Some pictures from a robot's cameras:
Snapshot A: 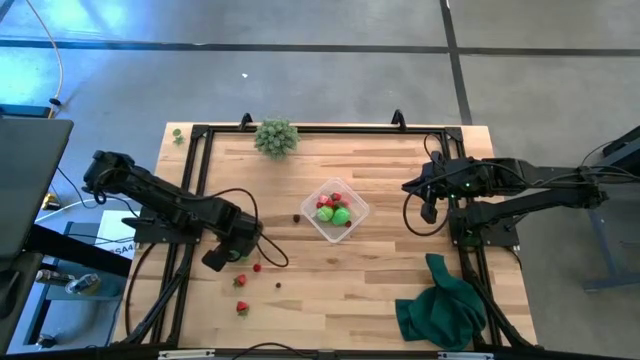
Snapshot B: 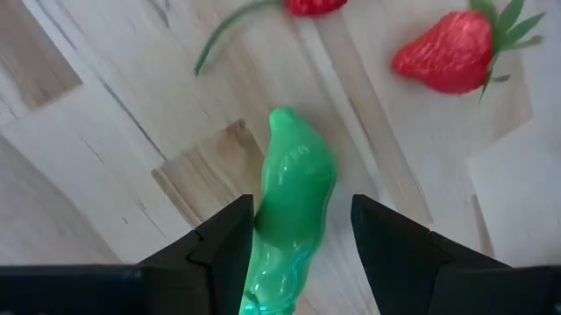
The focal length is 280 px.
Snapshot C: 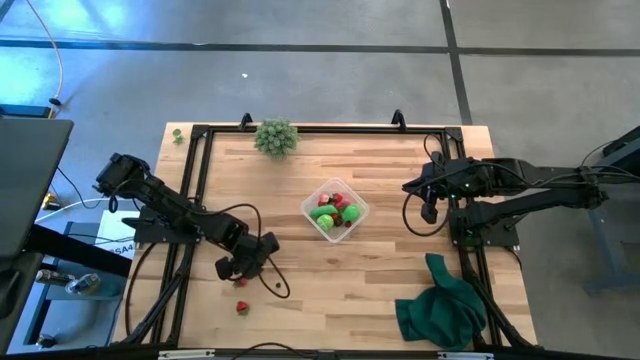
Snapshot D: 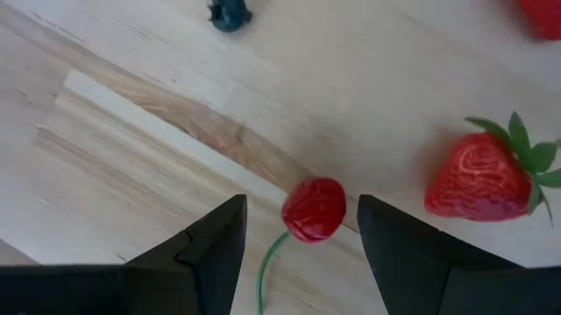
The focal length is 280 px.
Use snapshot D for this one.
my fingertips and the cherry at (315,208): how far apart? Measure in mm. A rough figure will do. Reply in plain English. 7 mm from the fingertips.
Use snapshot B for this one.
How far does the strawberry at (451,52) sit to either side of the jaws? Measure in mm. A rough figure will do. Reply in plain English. Maybe 54 mm to the right.
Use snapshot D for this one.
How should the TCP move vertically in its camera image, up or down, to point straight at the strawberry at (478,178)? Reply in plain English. Up, in the camera frame.
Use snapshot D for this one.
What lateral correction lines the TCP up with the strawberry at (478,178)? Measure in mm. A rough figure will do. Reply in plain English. For the strawberry at (478,178): 54 mm to the right.
